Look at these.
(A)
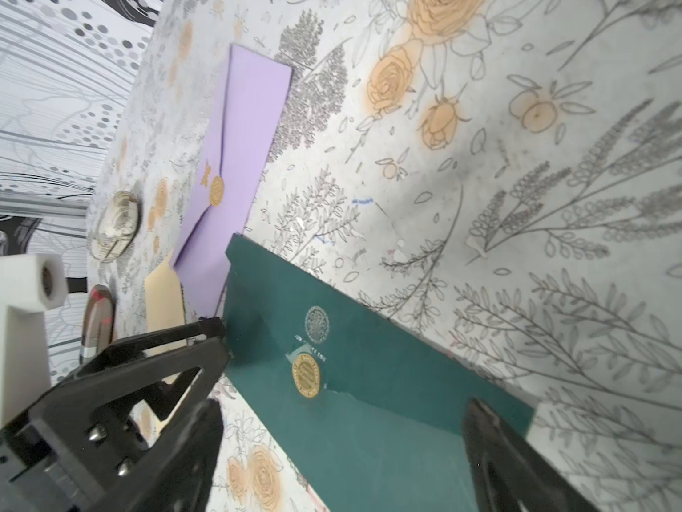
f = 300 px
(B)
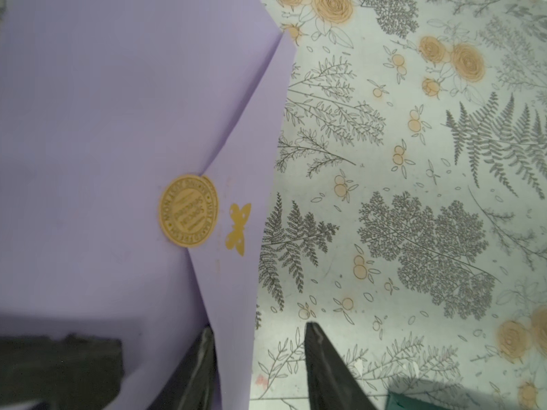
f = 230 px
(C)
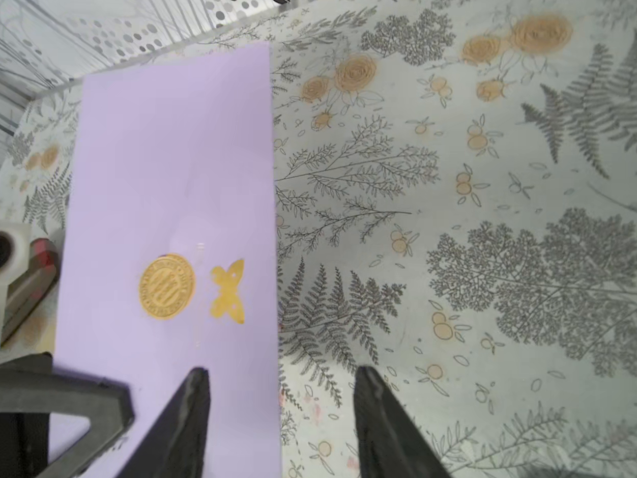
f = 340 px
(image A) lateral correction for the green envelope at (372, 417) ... 14 mm to the right
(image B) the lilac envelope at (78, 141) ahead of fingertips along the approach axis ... 5 mm
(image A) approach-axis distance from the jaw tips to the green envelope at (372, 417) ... 35 mm
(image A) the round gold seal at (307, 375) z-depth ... 182 mm
